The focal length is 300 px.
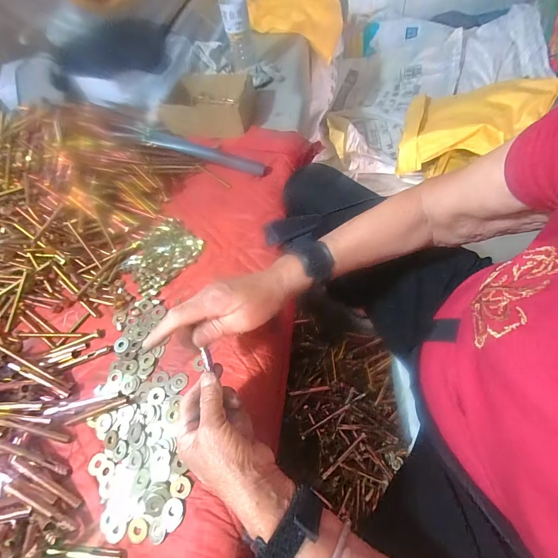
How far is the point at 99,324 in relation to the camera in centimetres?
46.2

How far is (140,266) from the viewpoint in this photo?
500 mm

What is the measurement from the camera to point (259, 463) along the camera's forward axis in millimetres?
268

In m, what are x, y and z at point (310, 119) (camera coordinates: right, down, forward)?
(0.117, -0.588, 1.121)

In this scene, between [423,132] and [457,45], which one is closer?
[423,132]

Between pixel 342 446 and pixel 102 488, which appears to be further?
pixel 342 446

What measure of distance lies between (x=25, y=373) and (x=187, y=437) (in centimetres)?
27.4

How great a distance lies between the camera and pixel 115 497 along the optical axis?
0.336 metres

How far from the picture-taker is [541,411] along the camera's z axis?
217 mm

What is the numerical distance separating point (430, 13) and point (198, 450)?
76.29 inches

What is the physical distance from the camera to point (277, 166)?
59.3 cm

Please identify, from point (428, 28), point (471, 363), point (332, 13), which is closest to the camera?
point (471, 363)

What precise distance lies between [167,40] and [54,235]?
0.540m

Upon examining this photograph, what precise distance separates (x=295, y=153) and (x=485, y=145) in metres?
0.763

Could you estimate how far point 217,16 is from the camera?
2.903ft

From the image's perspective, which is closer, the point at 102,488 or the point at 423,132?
the point at 102,488

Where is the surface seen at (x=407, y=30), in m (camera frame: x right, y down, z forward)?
(0.588, -1.139, 1.398)

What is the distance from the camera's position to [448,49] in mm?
1159

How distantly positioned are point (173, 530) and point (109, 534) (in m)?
0.072

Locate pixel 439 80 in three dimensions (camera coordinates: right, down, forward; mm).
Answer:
(694, -858, 1314)

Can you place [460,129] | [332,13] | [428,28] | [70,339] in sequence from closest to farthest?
[70,339] → [460,129] → [332,13] → [428,28]

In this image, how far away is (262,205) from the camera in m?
0.545

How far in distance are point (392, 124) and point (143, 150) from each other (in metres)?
1.088
